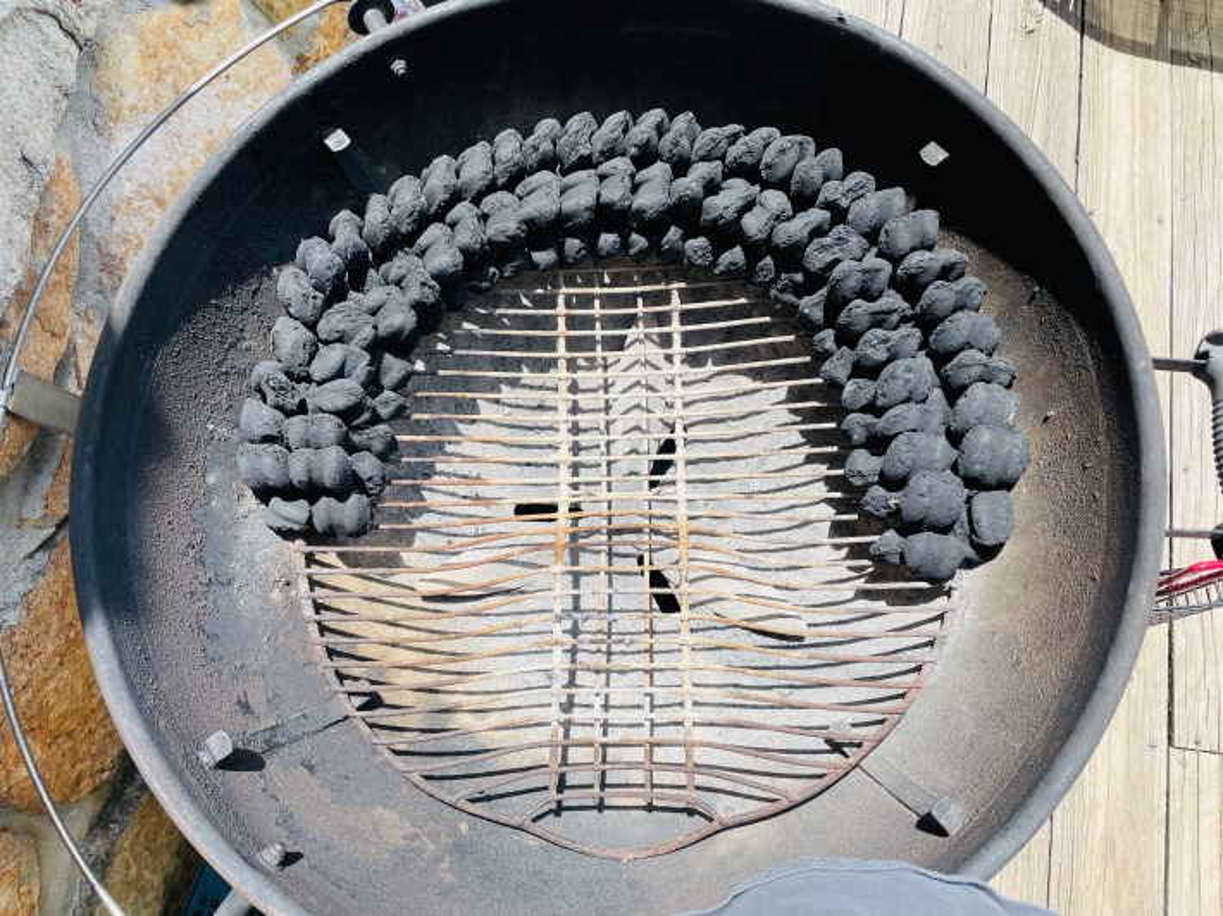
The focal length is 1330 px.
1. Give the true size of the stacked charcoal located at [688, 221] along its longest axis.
approximately 43.5 cm
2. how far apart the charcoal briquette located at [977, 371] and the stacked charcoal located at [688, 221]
approximately 19.7 cm
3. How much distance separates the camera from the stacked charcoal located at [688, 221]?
approximately 82.0 cm
